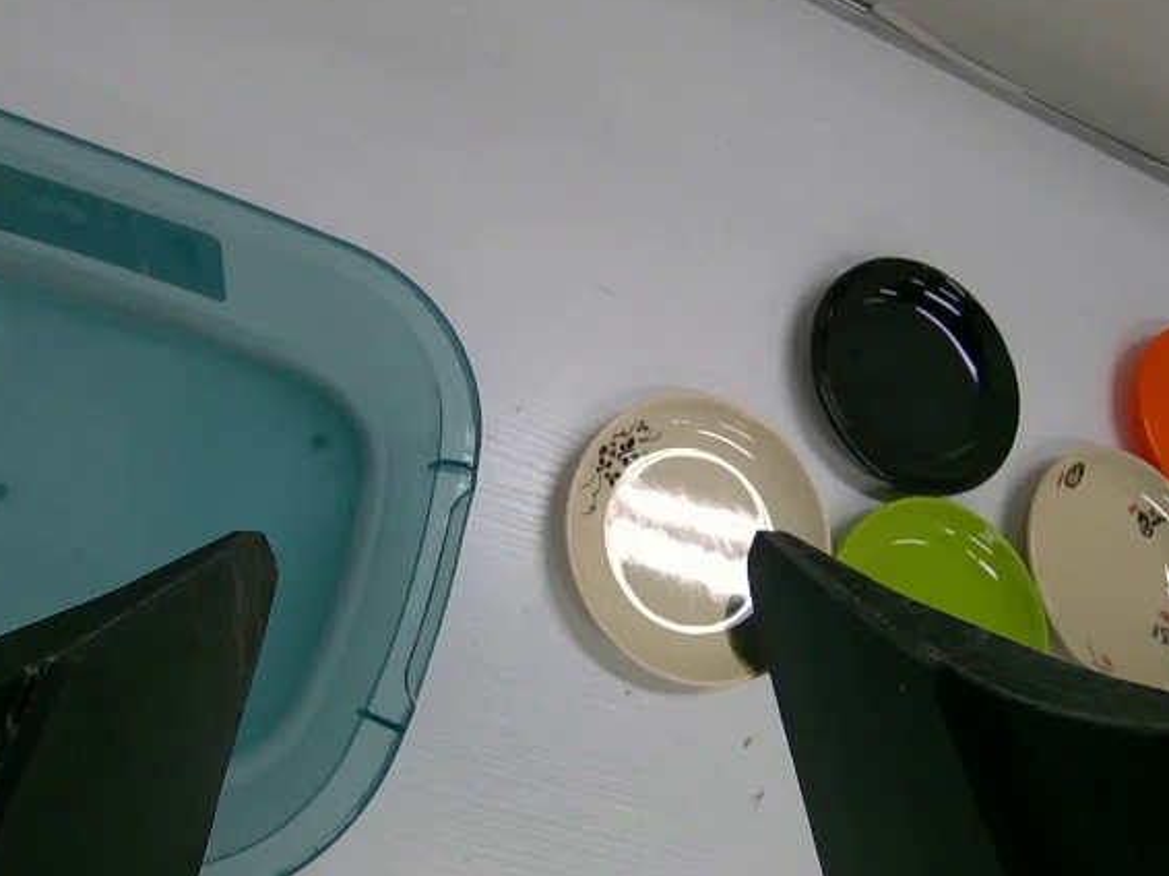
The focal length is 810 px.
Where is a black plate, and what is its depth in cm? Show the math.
Location: (915, 385)
Edges: (846, 273), (983, 479)
Apparent size = √((983 − 846)² + (479 − 273)²) = 247 px
Physical size ≈ 14.8 cm
Distance from the camera = focal length × physical size / apparent size = 810 × 14.8 / 247 = 48.5 cm
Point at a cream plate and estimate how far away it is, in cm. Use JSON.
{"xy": [678, 488], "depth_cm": 43.2}
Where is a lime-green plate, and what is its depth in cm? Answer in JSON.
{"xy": [926, 546], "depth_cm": 46.3}
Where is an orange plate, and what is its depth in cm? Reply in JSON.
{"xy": [1163, 397], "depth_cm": 55.2}
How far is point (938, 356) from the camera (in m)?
0.503
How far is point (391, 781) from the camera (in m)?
0.358
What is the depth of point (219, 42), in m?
0.418
